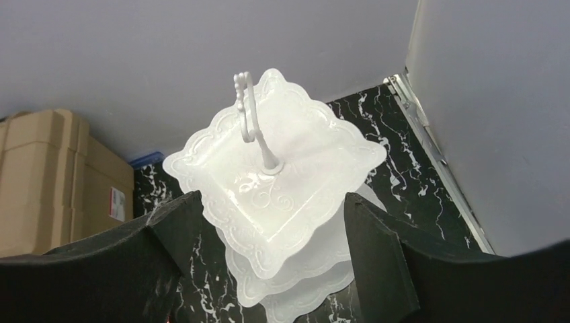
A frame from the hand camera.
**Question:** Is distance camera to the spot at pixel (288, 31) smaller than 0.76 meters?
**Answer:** yes

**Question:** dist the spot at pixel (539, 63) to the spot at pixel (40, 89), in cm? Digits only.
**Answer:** 62.2

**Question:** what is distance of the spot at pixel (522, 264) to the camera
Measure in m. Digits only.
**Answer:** 0.042

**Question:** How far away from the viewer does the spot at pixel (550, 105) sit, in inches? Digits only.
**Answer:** 11.2

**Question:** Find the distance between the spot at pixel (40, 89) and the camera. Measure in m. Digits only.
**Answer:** 0.421

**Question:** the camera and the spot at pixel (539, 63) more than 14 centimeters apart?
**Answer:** yes

